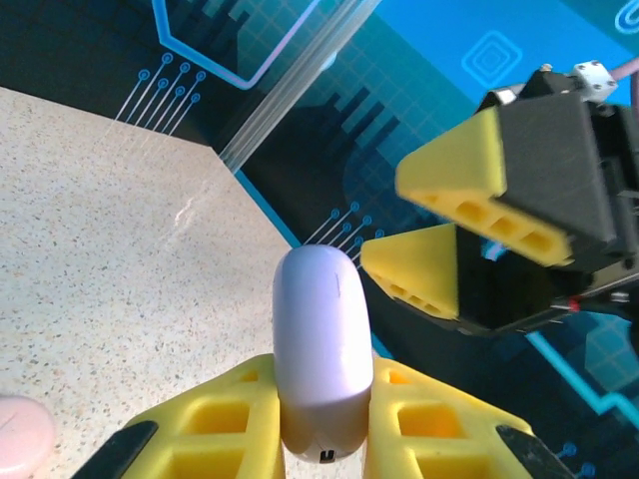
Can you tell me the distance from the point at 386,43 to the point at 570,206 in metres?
0.705

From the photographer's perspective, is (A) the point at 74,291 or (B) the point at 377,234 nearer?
(A) the point at 74,291

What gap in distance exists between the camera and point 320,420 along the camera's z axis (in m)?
0.069

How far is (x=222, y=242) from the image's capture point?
567mm

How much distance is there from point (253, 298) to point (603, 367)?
54.1 centimetres

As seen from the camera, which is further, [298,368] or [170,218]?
[170,218]

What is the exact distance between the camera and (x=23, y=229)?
0.341m

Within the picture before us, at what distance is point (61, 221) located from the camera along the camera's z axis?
37.8 centimetres

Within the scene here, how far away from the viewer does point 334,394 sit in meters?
0.069

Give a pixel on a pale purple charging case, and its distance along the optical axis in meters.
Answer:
(319, 349), 0.071 meters

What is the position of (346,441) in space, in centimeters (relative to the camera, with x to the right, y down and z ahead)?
(0.5, 3.8, 7.3)

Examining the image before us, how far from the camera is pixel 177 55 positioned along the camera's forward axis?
58.8 cm

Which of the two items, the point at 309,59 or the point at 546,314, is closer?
the point at 546,314

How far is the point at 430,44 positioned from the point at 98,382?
0.709 meters

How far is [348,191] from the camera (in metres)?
0.763

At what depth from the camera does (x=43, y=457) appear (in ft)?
0.730

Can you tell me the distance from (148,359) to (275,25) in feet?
1.916

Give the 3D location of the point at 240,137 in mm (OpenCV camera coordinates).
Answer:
(-169, -217, 827)
